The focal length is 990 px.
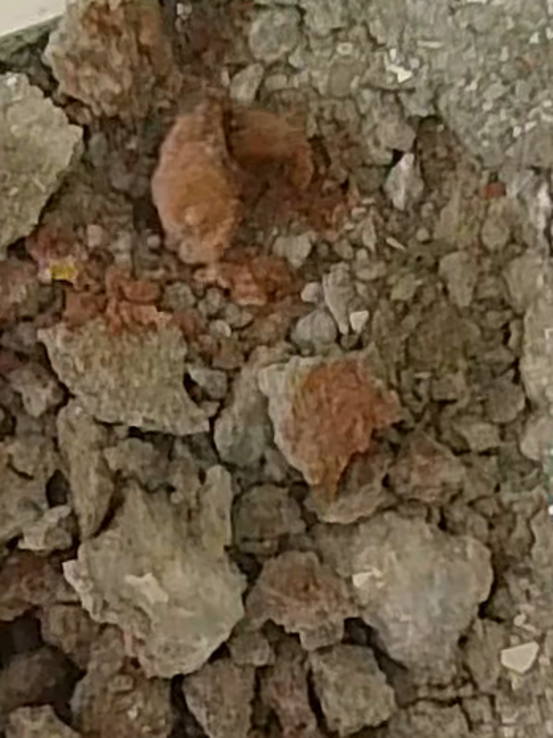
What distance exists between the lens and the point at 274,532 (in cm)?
55.1

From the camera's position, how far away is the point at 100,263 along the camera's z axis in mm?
548

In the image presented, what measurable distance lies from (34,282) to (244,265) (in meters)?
0.118

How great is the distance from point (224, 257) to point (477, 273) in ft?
0.512

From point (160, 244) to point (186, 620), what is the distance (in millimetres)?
212

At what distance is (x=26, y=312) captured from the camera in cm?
54.3

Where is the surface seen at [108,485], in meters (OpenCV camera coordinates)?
(-0.089, 0.061, 0.518)

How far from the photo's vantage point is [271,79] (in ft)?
1.965

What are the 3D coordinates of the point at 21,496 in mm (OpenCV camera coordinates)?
(-135, 67, 517)

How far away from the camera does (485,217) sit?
60.5cm

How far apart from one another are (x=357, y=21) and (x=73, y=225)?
0.206 meters

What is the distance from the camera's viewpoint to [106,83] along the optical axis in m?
0.541

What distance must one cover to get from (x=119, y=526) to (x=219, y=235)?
0.168 meters

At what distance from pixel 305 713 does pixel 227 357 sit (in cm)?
20.1

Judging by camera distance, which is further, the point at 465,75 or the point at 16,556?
the point at 465,75

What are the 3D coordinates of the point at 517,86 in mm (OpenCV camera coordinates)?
(141, -167, 592)

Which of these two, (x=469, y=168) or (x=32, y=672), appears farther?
(x=469, y=168)

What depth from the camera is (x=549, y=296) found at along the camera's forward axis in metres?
0.595

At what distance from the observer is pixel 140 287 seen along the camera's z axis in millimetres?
550

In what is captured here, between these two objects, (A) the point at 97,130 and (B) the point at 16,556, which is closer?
(B) the point at 16,556

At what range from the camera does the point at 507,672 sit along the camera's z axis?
571 millimetres
